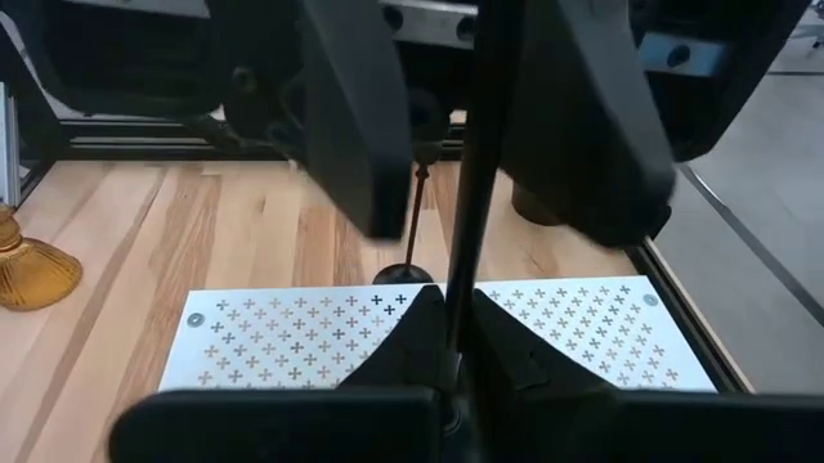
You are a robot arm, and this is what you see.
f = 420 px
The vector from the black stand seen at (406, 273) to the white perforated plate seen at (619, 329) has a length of 23.7 centimetres.
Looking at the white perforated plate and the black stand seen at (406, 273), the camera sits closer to the white perforated plate.
